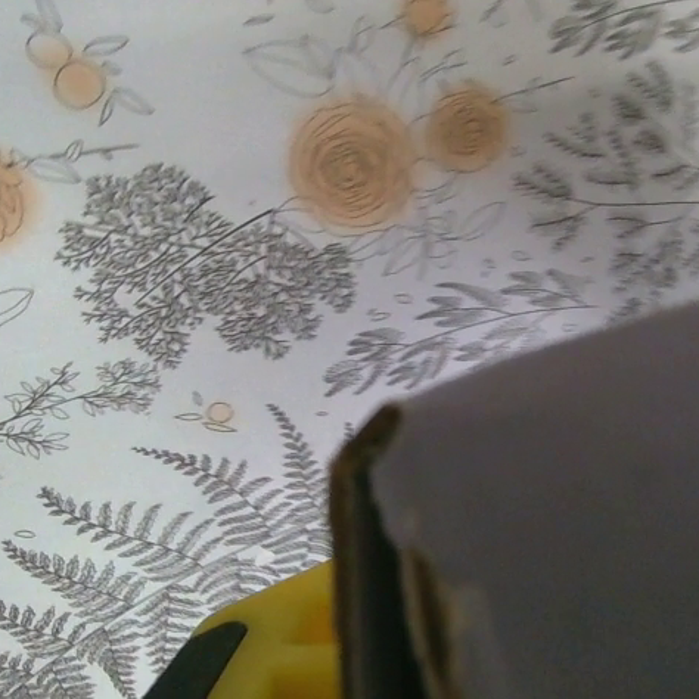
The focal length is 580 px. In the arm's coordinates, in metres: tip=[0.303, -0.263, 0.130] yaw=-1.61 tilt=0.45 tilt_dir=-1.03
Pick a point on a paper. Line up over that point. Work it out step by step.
Paper: at (254, 213)
Where the gripper would land: (315, 382)
Offset right in the image ≈ -0.015 m
Offset up in the image ≈ 0.056 m
Image right, in the arm's axes = (cos(yaw), sin(yaw)) = (cos(-1.61), sin(-1.61)) = (-0.039, -0.999)
Image up, in the arm's axes = (-sin(yaw), cos(yaw)) = (0.999, -0.039)
Move = offset right · image right + offset up · image up = -0.015 · (-0.039, -0.999) + 0.056 · (0.999, -0.039) = (0.057, 0.013) m
Target = tip + move = (0.303, -0.263) + (0.057, 0.013) = (0.360, -0.250) m
Distance to move = √(0.057² + 0.013²) = 0.058 m
Lined up before moving (within 0.02 m)? 0.058 ≥ 0.02, so no
